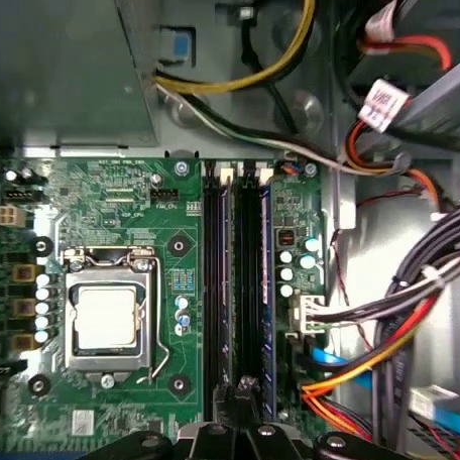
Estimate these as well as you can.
[request] From which side should air be blown at the square silver processor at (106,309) to move it toward the photo's middle, right or left?
[reply] left
[request] Suppose the square silver processor and a cup placed at the exact middle of the image trade positions. Which way does the cup travel, left or right?
[reply] left
[request] With the gripper at the image centre, which of its sides is less likely to bump the motherboard at (77,299), left or right?
[reply] right
